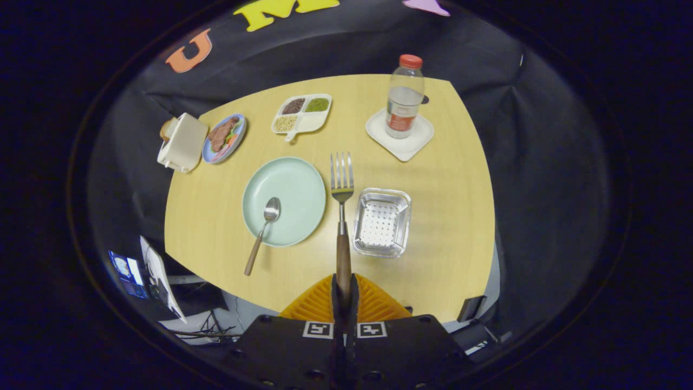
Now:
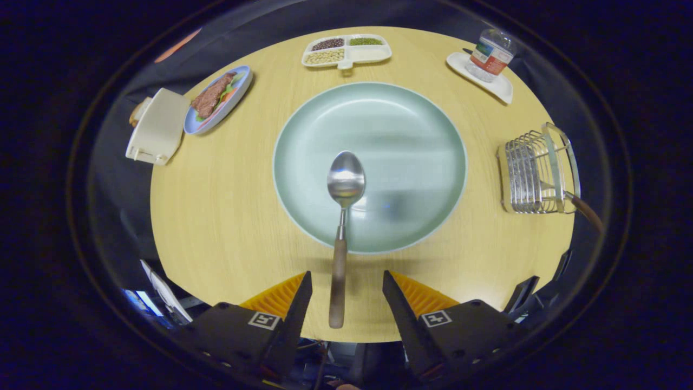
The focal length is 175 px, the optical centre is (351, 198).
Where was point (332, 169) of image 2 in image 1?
[267, 205]
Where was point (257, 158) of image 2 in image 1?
[241, 191]
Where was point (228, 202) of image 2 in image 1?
[223, 210]
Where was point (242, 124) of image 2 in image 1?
[237, 166]
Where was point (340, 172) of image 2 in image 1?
[269, 208]
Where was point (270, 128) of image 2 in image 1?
[249, 174]
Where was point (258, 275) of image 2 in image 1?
[229, 250]
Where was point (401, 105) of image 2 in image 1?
[308, 171]
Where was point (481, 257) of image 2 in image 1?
[336, 268]
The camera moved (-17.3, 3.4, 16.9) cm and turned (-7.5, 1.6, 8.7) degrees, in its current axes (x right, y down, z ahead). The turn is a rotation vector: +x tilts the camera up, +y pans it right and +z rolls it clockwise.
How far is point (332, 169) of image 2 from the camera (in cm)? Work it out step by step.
In image 1: (267, 205)
Lens distortion: too large to triangulate
Depth by eye: about 18.3 cm
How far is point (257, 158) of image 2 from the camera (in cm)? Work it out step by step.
In image 1: (241, 191)
Lens distortion: too large to triangulate
Depth by eye: about 20.7 cm
